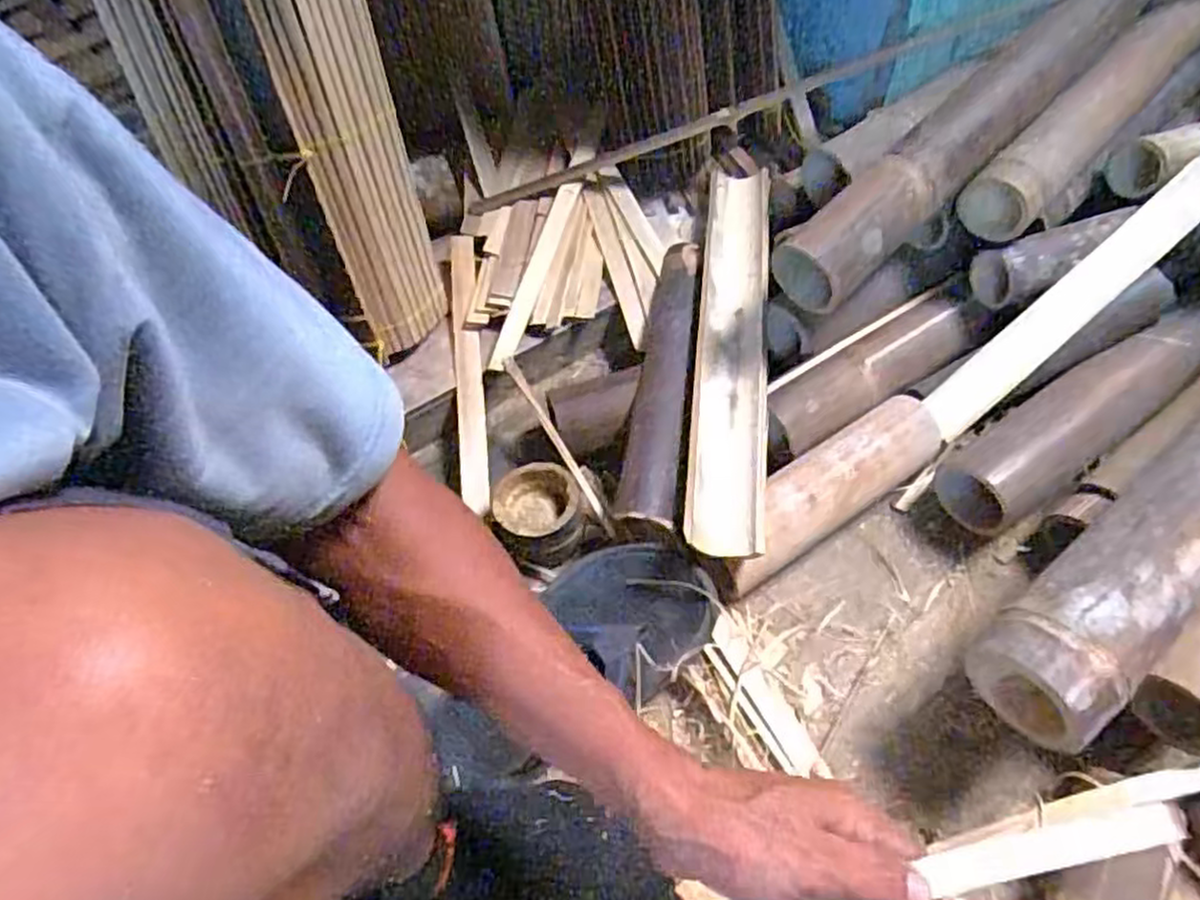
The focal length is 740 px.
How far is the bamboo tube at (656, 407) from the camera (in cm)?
72.9
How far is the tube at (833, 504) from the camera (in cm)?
66.3
